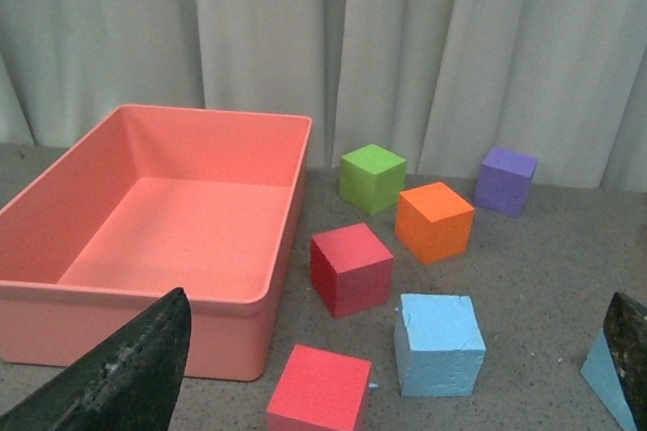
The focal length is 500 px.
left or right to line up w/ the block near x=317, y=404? left
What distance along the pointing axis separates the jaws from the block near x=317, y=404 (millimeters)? 147 mm
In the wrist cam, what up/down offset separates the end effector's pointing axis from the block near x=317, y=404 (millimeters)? 211 mm down
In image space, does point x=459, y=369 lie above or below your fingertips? below
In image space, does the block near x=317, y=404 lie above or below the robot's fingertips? below
